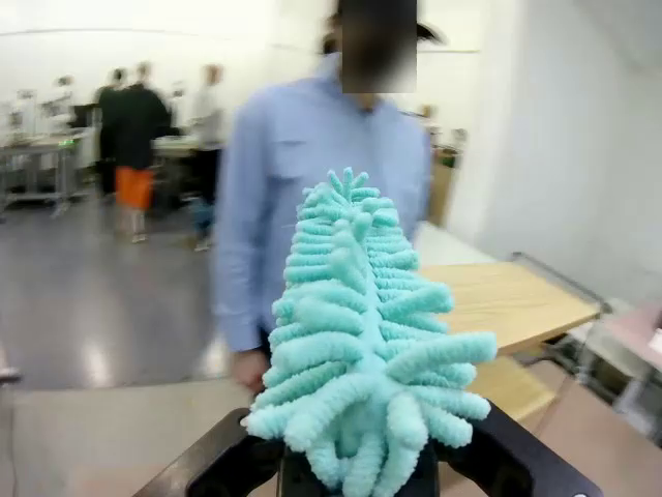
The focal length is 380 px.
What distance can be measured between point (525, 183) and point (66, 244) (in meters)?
3.919

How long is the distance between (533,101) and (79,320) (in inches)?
124.26

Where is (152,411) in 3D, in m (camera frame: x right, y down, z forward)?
(-0.881, 0.774, 1.593)

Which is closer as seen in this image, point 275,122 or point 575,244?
point 275,122

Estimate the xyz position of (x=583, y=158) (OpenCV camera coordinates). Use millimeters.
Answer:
(1866, -705, 2267)

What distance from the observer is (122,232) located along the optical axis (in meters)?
3.565

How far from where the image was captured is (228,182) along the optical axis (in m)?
0.719

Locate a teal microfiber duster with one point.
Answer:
[357, 342]

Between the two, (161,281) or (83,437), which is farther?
(161,281)

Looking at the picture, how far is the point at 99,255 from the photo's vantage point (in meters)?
3.002

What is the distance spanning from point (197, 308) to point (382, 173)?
2.187 meters

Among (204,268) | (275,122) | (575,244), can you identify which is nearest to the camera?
(275,122)

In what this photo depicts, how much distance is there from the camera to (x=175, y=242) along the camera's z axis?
355.4 cm

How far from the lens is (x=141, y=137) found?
9.694ft

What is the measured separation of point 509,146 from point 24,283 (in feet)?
11.726

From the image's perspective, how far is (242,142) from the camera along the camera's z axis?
2.237ft

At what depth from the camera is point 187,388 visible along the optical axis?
5.930 feet

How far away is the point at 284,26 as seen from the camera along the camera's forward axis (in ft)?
16.467
